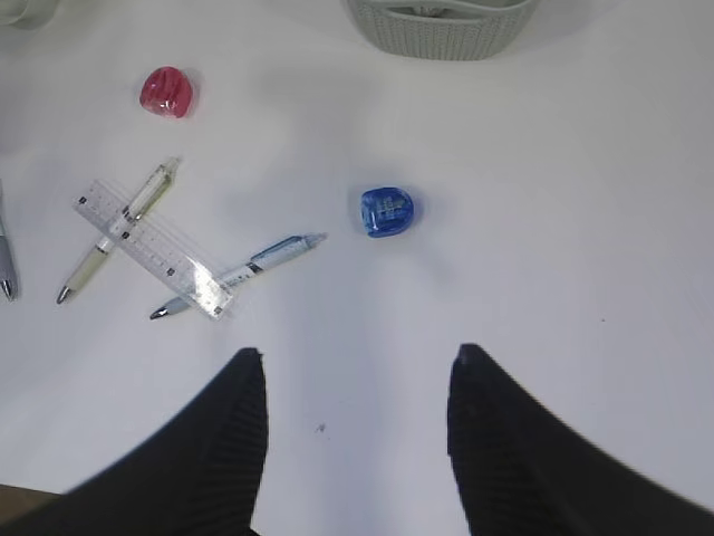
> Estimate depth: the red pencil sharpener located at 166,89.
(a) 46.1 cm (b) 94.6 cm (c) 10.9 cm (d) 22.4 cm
(a)
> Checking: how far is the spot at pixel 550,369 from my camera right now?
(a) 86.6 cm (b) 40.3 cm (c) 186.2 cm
(b)
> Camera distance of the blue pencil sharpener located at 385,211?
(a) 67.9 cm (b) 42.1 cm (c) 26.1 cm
(b)
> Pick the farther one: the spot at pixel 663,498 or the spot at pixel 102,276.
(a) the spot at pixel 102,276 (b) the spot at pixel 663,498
(a)
